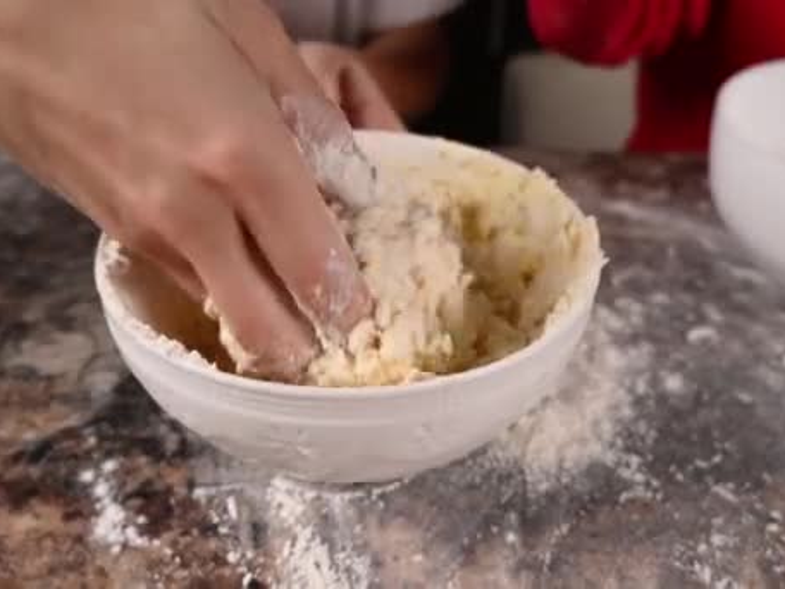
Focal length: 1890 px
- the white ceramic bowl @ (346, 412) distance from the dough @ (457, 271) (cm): 10
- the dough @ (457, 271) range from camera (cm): 75
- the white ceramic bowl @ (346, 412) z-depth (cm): 68
